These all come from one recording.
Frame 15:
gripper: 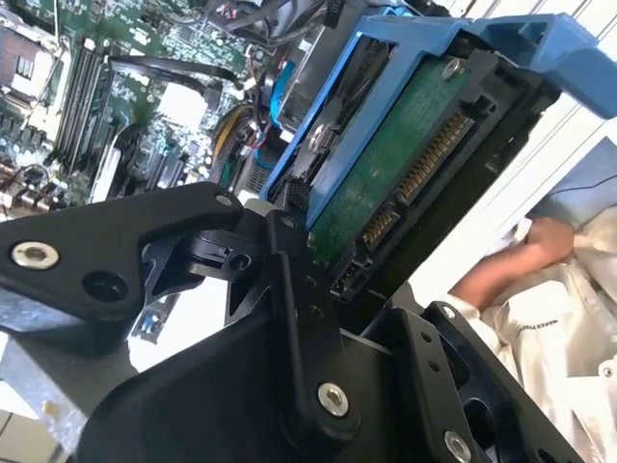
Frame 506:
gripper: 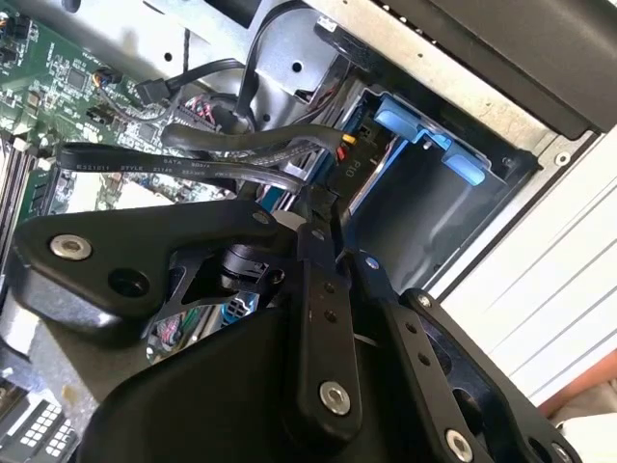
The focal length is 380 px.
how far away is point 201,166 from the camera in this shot Estimated at 15.0 centimetres.
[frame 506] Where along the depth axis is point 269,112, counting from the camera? About 28.7 centimetres.
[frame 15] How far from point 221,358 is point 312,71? roughly 25.5 centimetres
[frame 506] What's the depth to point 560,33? 11.3 centimetres or so.
